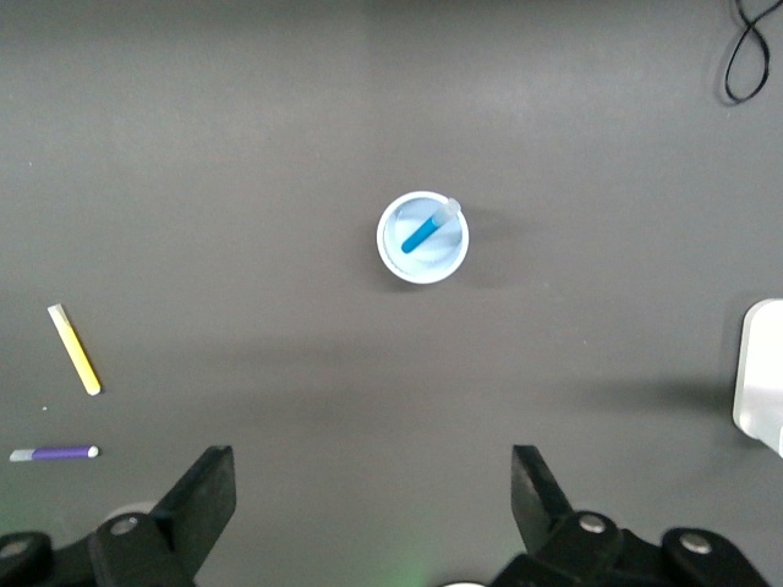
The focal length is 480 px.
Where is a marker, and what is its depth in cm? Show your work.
Pixel: (64, 327)
Opposite edges: (53, 306), (96, 393)
Apparent span = sqrt((96 - 53)**2 + (393 - 306)**2) = 97 px
Actual span ~ 13.1 cm
Depth = focal length * actual span / apparent span = 480 * 13.1 / 97 = 64.8 cm
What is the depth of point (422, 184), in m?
0.55
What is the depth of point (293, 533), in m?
0.67
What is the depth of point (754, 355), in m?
0.54
